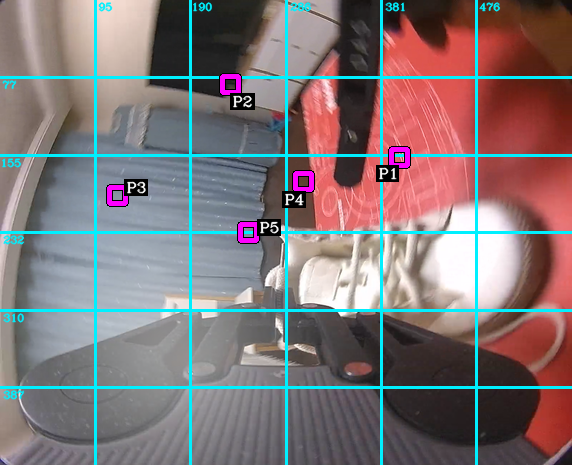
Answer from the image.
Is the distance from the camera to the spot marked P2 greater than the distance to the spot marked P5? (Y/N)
N
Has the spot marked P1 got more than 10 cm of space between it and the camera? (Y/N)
Y
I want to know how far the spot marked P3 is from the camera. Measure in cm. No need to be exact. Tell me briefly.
Approximately 222 cm.
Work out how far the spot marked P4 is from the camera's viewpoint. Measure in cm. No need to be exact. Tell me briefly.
Close to 201 cm.
